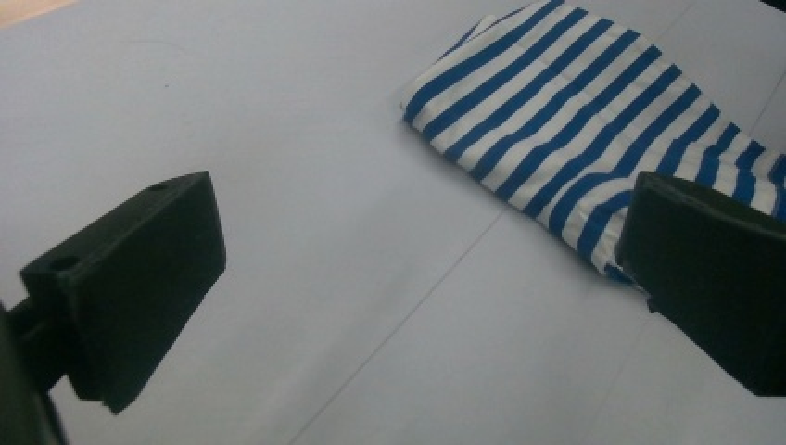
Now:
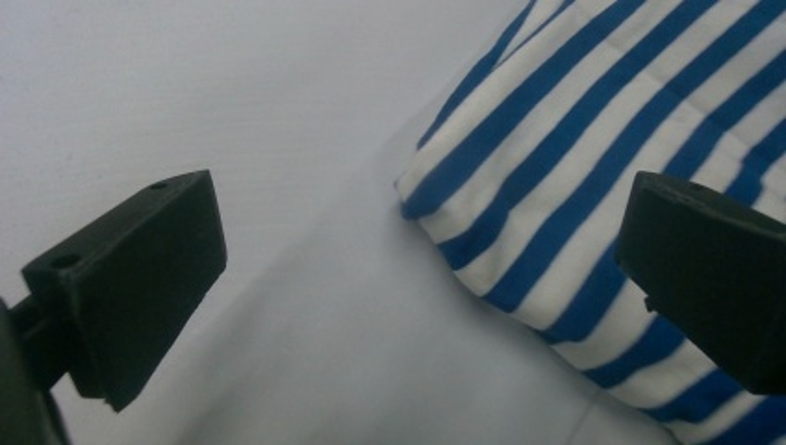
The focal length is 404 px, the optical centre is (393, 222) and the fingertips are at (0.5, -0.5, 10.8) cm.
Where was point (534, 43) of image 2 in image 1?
[475, 41]
